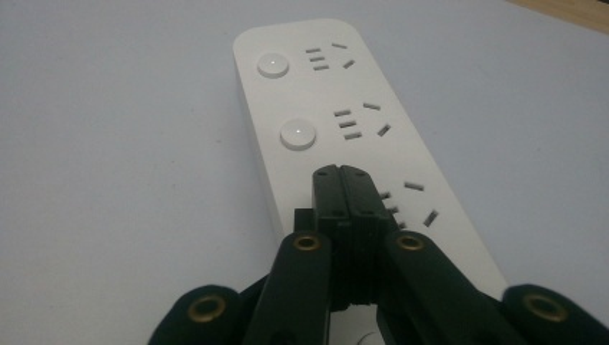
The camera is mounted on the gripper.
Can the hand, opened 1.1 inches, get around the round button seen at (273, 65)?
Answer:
Yes
